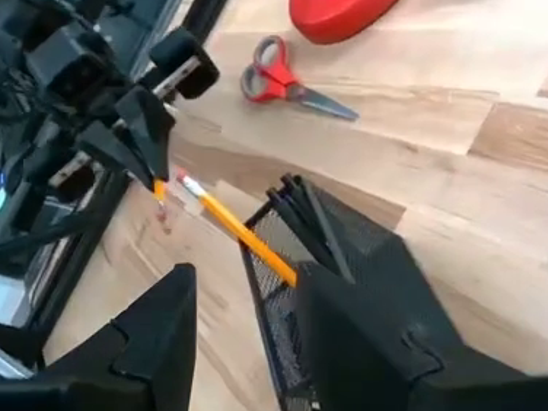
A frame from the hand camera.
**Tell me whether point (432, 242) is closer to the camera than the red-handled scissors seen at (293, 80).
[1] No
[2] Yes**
2

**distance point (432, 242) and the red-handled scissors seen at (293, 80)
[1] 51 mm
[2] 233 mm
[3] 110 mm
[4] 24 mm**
2

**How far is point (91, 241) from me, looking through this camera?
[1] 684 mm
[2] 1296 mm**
1

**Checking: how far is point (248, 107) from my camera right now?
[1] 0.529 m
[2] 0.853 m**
1

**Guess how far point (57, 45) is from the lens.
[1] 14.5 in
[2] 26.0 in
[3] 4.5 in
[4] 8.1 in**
1

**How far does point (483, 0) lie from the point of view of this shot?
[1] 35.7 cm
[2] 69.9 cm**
1

